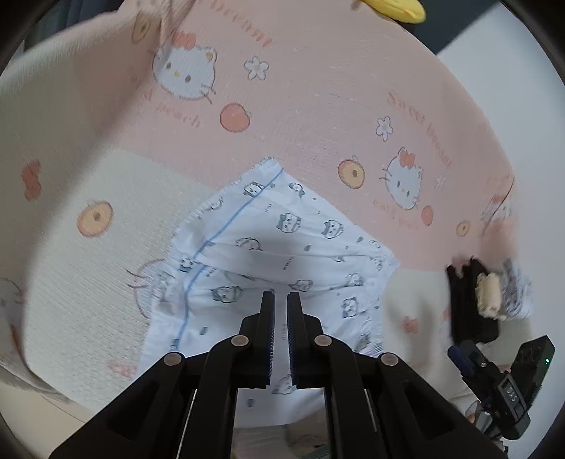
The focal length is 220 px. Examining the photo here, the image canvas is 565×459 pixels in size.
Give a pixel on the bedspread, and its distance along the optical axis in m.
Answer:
[318, 106], 0.409 m

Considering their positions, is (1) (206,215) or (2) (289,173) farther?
(2) (289,173)

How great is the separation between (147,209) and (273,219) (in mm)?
198

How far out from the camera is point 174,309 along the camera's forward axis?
0.234 m

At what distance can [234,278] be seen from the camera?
0.891ft

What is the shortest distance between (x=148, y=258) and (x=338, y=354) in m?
0.263

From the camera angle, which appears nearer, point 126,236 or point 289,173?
point 126,236

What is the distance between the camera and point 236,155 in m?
0.394

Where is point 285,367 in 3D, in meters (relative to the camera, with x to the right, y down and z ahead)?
(0.008, 0.158, 0.242)

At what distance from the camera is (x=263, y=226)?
33.8 centimetres

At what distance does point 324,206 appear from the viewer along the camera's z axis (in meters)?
0.413

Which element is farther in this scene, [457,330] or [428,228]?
[428,228]

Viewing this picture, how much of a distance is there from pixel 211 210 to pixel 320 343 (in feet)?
0.915

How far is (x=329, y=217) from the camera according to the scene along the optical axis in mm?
400

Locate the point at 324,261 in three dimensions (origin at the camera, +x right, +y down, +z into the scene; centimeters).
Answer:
(7.3, 3.3, 34.9)

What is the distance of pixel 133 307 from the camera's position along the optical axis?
21.4 cm

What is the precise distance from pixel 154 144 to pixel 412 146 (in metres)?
0.611

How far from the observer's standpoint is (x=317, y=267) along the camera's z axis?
13.31 inches
